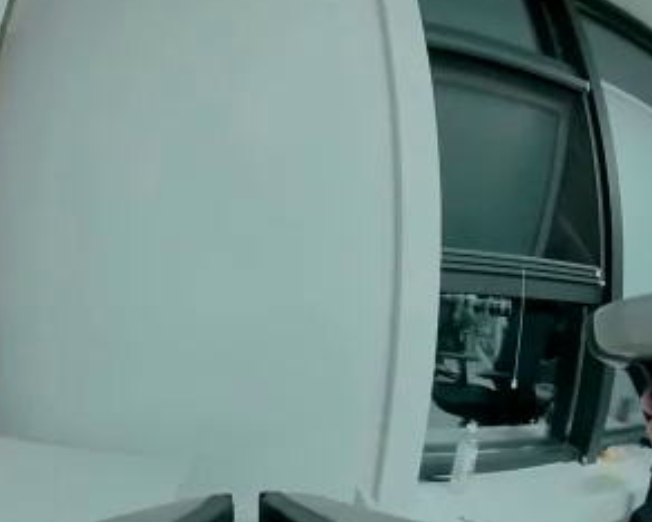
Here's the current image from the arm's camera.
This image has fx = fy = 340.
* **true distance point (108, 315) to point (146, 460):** 39.0 centimetres
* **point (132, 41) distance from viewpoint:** 70.2 centimetres
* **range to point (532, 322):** 139.8 centimetres
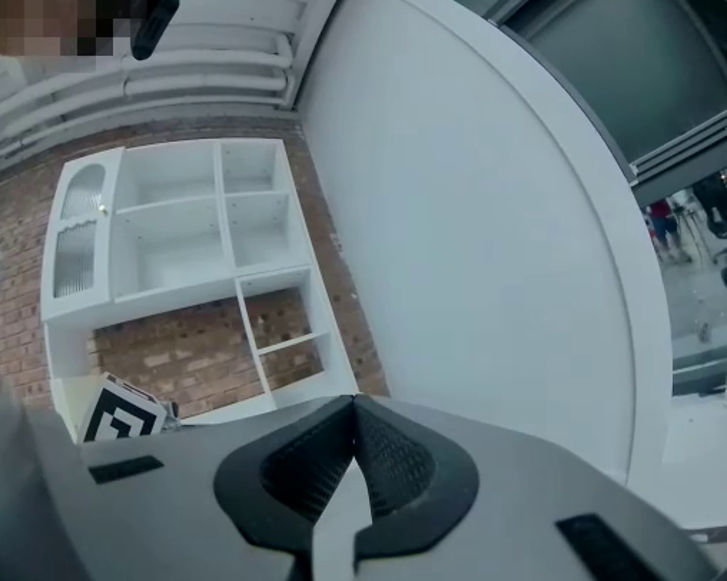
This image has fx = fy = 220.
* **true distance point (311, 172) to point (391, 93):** 72.7 centimetres
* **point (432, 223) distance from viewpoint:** 69.0 centimetres
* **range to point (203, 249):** 78.5 centimetres
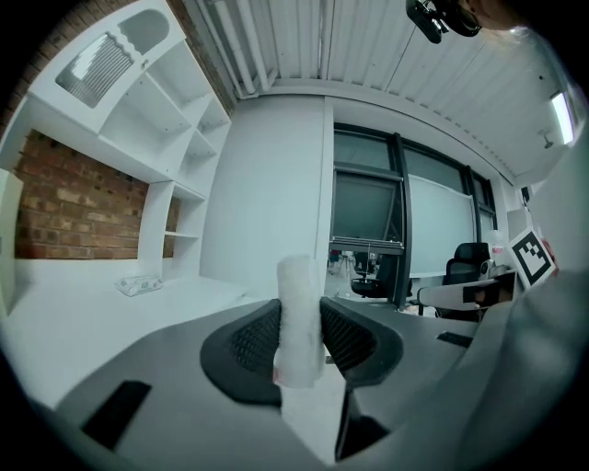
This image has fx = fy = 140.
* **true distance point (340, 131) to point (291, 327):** 212.9 centimetres
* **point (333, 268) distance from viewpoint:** 146.1 centimetres
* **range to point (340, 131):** 154.5 centimetres
